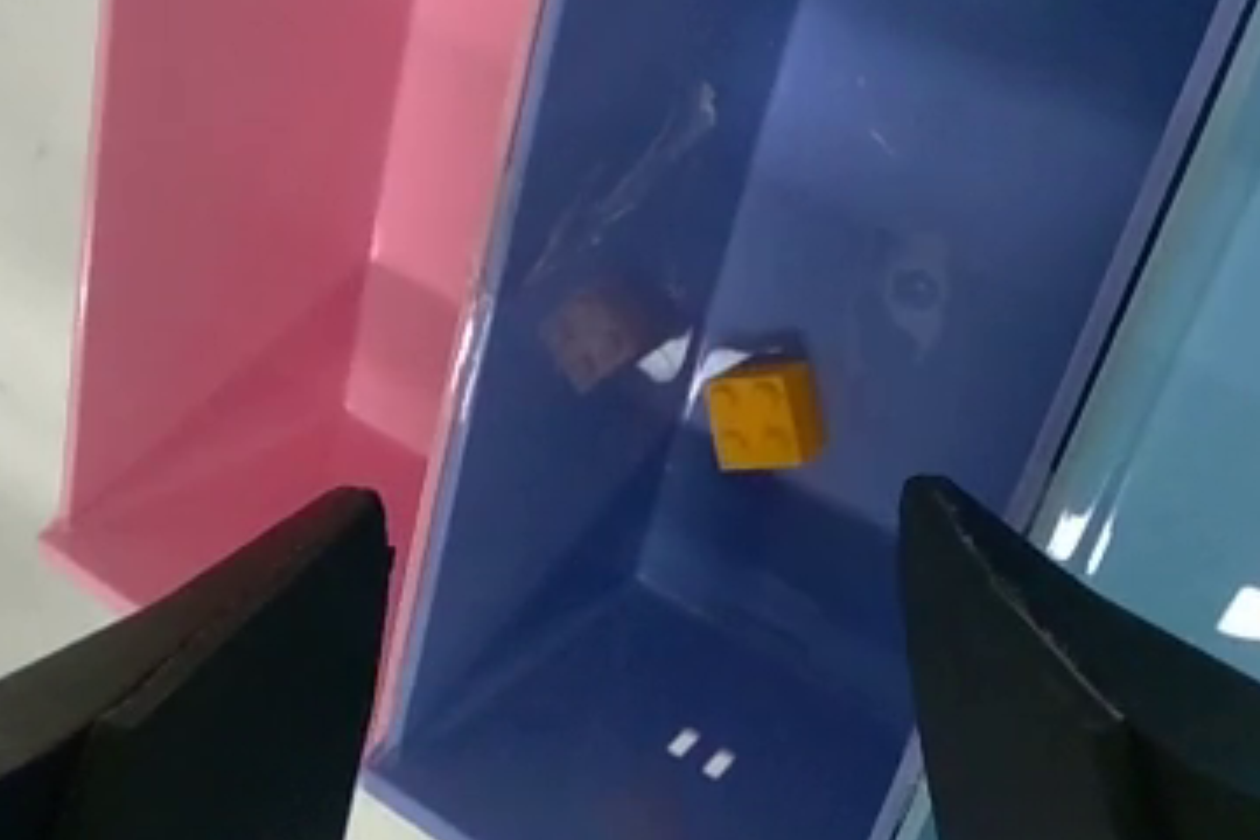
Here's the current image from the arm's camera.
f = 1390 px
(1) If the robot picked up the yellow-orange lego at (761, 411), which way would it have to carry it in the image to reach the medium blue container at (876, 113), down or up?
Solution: Up.
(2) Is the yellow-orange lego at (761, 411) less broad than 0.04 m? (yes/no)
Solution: Yes.
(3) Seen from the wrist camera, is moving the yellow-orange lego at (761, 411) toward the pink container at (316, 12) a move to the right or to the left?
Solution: Left.
